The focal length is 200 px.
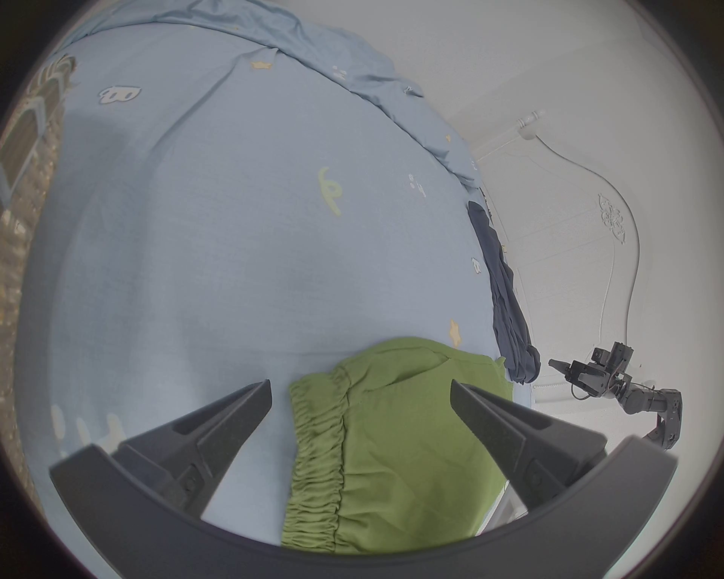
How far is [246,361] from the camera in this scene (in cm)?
8.9

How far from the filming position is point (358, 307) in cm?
14.8

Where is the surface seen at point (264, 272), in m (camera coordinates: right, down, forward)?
(-0.058, -0.010, 0.108)

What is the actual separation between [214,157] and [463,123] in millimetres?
1679

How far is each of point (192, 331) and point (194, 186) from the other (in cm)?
8.7

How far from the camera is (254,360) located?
0.300ft

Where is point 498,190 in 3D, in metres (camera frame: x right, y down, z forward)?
(0.716, -0.525, 0.832)

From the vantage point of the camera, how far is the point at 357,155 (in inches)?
8.30

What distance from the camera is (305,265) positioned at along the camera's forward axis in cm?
12.8

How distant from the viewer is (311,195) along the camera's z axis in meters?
0.147

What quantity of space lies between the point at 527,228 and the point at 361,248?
0.982m

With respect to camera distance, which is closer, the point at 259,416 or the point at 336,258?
the point at 259,416

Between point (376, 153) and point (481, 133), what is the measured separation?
4.291ft

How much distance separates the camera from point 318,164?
0.163m

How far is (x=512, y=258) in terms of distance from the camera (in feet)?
2.547

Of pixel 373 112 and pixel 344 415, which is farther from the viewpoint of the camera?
pixel 373 112

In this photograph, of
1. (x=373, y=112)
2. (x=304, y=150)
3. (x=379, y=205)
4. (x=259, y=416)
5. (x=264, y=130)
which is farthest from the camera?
(x=373, y=112)

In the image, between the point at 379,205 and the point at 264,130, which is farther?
the point at 379,205

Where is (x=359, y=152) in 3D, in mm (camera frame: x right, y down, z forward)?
(-4, -173, 215)

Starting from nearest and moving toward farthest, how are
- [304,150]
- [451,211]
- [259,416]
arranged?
[259,416] → [304,150] → [451,211]

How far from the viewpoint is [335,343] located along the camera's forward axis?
0.126 m

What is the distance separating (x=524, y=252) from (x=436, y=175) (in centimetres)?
65.3

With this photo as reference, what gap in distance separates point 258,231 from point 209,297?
1.99 inches
